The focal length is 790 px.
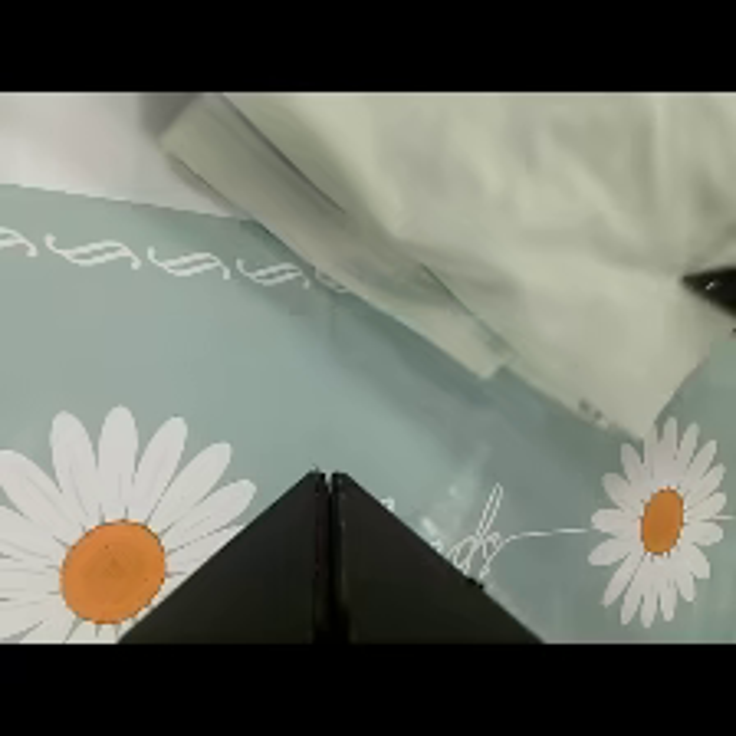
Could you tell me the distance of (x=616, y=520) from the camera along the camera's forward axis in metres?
0.43

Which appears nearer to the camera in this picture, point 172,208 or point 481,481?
point 172,208

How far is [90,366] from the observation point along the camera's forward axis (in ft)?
0.90

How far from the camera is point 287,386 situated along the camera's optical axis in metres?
0.32

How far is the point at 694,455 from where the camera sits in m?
0.46

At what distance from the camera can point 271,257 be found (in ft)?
1.00

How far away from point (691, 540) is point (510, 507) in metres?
0.15

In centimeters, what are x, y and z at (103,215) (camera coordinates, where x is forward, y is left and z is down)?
(27.1, 8.2, -5.7)

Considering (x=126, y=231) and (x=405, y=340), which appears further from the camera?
(x=405, y=340)

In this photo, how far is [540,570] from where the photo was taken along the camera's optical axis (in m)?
0.40

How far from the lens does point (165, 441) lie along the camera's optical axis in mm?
289

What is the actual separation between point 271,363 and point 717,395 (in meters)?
0.29

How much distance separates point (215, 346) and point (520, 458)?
169 millimetres

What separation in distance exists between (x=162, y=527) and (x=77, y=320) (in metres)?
0.08

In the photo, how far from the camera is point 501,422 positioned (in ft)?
1.23

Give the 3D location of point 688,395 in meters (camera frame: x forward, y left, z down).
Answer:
(0.448, -0.196, 0.009)

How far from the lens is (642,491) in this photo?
436 mm

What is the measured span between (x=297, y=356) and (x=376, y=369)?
0.04 meters

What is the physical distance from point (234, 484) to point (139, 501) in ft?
0.12

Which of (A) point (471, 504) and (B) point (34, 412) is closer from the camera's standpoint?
(B) point (34, 412)

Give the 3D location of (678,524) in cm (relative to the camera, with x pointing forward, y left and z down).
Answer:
(45.5, -19.4, 8.3)
